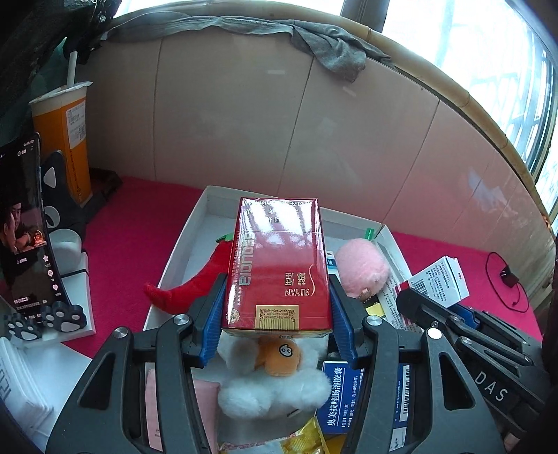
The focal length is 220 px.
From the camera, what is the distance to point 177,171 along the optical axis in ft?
0.96

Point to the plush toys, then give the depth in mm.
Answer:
[276, 381], 97 mm

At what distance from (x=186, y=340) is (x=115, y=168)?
349 millimetres

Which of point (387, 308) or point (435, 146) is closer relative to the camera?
point (387, 308)

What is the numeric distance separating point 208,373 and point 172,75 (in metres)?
0.33

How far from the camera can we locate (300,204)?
13.4 centimetres

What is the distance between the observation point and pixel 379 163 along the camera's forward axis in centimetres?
28.3

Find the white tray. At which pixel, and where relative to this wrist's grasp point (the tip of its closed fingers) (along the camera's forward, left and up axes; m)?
(195,224), offset (0.090, 0.086, 0.040)

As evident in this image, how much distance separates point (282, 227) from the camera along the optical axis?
122 millimetres

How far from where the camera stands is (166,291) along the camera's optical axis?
5.23 inches

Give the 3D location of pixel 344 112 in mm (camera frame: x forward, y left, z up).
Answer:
(239, -89, 150)

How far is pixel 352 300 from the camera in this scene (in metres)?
0.09

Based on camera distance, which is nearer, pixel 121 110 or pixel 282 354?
pixel 282 354

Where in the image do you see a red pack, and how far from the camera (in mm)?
(277,265), 108 mm

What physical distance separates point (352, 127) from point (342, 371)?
27.3cm

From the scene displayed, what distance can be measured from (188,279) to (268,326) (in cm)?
12.7

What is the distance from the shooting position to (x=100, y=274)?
16.4cm

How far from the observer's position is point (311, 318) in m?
0.09

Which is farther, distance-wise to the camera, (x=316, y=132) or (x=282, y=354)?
(x=316, y=132)

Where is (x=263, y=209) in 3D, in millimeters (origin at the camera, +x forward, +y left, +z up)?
(131, 8, 12)
